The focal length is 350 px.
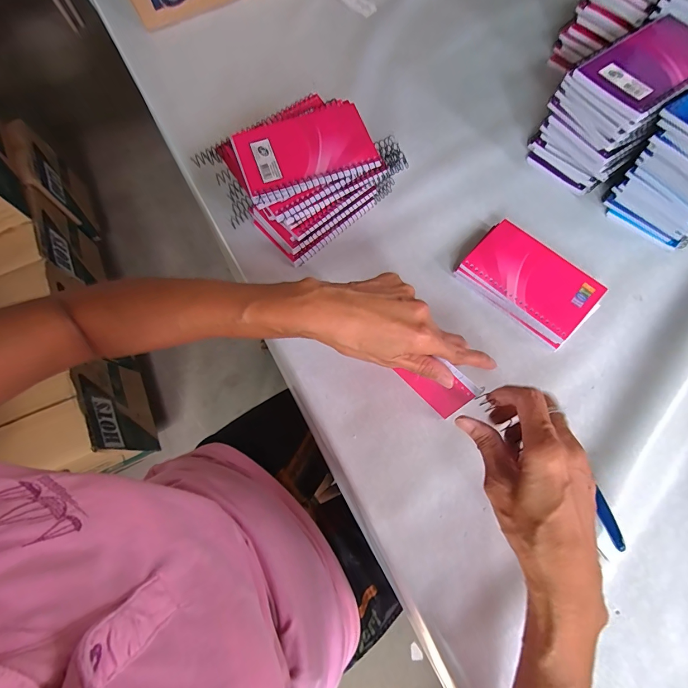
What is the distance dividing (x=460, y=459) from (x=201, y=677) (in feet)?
0.822

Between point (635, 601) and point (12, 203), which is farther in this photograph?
point (12, 203)

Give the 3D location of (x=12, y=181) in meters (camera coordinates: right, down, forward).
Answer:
(-0.901, -0.440, 0.964)

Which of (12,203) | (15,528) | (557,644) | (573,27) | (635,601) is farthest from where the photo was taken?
(12,203)

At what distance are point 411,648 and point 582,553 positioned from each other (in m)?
1.074

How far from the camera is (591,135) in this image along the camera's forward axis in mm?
382

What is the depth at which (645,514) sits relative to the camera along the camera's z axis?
0.317 meters

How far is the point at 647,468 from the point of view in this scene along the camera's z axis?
0.324 metres

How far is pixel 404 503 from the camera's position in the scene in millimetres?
329

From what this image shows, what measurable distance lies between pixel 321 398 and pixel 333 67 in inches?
19.43

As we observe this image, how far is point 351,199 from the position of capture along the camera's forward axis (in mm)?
421

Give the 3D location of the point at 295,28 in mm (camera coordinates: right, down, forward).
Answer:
(-76, -499, 561)

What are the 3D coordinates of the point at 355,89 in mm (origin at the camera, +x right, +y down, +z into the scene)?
(17, -374, 521)

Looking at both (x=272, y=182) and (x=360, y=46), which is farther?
(x=360, y=46)

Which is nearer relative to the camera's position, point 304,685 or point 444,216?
point 304,685

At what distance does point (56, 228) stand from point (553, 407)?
138.6 centimetres

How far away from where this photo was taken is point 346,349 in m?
0.273

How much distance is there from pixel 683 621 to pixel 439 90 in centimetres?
64.2

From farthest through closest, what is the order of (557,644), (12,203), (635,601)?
(12,203) > (635,601) > (557,644)

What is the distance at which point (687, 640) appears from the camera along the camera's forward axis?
0.286 metres

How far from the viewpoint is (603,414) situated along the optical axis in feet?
1.145

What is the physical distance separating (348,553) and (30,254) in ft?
4.091

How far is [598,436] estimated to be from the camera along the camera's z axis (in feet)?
1.118
